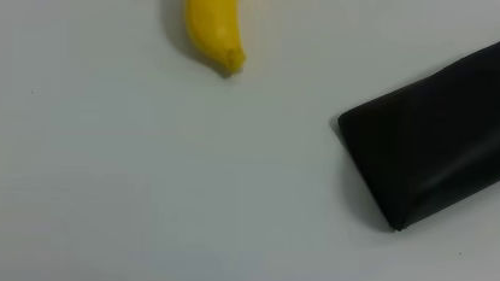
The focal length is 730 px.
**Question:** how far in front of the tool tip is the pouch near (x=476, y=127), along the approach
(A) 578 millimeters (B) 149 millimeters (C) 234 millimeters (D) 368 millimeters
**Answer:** C

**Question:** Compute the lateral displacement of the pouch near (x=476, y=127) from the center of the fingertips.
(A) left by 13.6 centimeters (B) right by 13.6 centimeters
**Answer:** B

